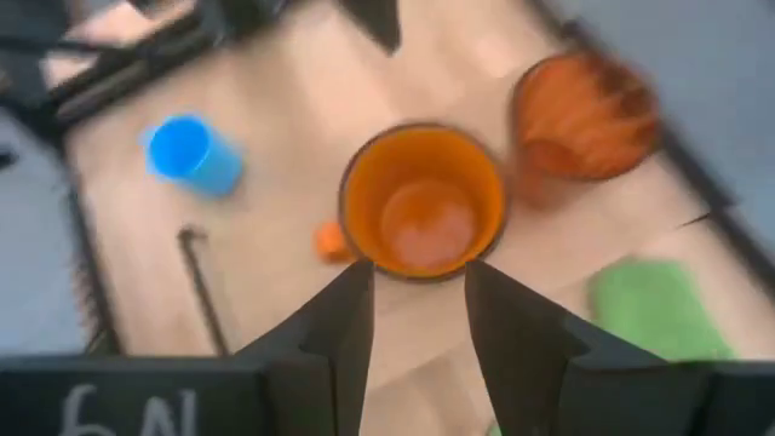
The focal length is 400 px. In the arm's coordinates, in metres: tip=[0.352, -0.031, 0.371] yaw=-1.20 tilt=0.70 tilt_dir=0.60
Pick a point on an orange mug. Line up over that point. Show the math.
Orange mug: pixel (424, 187)
Spot straight below the gripper: (453, 328)
Offset right in the picture ~ -0.018 m
Offset up in the picture ~ 0.116 m
Picture right, in the arm's axes = (cos(yaw), sin(yaw)) = (cos(-1.20), sin(-1.20)) = (0.362, -0.932)
Picture up, in the arm's axes = (-sin(yaw), cos(yaw)) = (0.932, 0.362)
Move = offset right * picture right + offset up * picture up = -0.018 * (0.362, -0.932) + 0.116 * (0.932, 0.362) = (0.102, 0.059) m
Target = tip + move = (0.352, -0.031) + (0.102, 0.059) = (0.454, 0.028) m
Length of the move = sqrt(0.102**2 + 0.059**2) = 0.118 m
Lined up before the move (within 0.02 m)? 0.118 >= 0.02, so no
